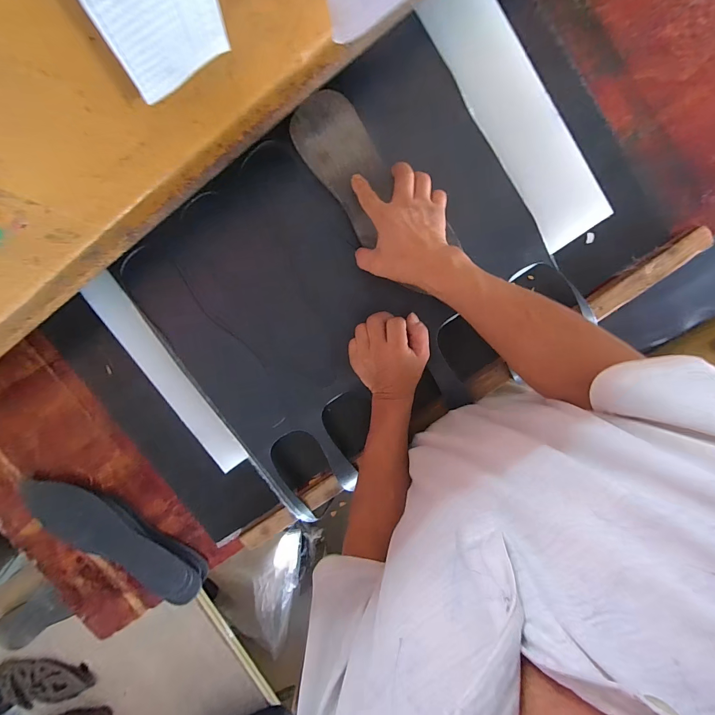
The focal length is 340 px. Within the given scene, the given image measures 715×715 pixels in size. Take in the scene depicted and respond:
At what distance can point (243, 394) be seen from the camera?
0.528m

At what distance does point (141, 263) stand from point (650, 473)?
0.617 metres

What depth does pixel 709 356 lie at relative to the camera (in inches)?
48.01

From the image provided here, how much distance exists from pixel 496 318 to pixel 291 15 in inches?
14.50

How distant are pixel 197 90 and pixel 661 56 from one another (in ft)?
2.000

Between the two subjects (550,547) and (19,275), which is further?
(19,275)

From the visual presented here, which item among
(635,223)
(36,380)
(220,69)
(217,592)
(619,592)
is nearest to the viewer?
(619,592)

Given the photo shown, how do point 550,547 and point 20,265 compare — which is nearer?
point 550,547

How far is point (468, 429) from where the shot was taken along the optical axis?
399mm

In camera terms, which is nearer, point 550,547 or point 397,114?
point 550,547

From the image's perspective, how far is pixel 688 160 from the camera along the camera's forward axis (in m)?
0.490

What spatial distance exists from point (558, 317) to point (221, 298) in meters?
0.439

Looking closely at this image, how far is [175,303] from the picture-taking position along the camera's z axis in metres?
0.505

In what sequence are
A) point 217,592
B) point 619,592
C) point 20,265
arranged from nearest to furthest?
point 619,592 → point 20,265 → point 217,592

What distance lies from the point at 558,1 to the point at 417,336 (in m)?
0.492

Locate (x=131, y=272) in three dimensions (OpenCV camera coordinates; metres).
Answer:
(-0.336, -0.127, 0.499)

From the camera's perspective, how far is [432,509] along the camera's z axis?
315 millimetres

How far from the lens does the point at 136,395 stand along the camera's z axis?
561 mm

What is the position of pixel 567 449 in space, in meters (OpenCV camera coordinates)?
(0.170, 0.074, 0.271)

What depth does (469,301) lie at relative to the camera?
1.228ft

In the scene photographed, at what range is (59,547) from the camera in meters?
0.612

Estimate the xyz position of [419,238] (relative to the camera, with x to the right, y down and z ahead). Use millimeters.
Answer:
(71, -138, 386)

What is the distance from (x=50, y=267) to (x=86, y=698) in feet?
3.553
